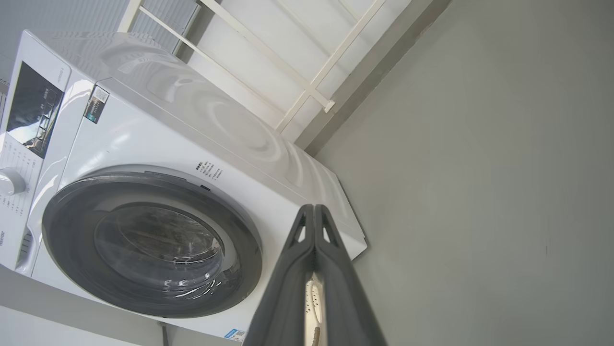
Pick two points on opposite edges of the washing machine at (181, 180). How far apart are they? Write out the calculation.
Physical size ≈ 63.4 cm
Endpoints: (141, 313), (211, 83)
Size in pixels = sqrt((211 - 141)^2 + (313 - 83)^2) = 240 px
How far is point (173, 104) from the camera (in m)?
0.47
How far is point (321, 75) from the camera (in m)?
1.13
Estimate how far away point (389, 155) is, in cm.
77.8
